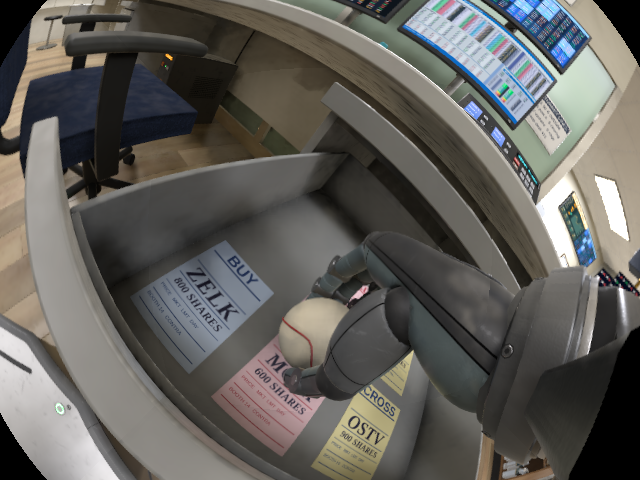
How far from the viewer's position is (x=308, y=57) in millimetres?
862

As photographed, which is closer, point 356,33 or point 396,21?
point 356,33

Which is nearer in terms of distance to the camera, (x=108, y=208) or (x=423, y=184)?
(x=108, y=208)

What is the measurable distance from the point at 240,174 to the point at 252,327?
0.489 ft

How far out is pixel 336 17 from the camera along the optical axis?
29.05 inches

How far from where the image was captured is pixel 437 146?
17.45 inches

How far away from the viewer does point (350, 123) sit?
23.0cm

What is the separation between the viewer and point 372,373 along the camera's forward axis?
0.083 meters

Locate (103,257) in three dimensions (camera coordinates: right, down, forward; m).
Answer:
(-0.158, 0.013, 0.104)

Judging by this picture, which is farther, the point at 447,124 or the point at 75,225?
the point at 447,124

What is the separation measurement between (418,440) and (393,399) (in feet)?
0.284

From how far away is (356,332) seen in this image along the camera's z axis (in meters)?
0.085

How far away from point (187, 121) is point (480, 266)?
65.8cm

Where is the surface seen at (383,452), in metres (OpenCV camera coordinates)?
(0.077, 0.257, 0.168)

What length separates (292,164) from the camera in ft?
0.861

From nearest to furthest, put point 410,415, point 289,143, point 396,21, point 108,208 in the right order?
point 108,208 < point 410,415 < point 396,21 < point 289,143

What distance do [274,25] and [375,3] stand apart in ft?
1.807

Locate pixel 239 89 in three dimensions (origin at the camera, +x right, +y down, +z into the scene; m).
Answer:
(-0.513, -0.960, 1.104)

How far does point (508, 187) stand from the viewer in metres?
0.165

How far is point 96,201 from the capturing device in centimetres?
7.6

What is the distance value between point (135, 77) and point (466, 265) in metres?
0.831

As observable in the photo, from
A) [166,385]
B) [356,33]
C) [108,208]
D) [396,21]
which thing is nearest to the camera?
[166,385]
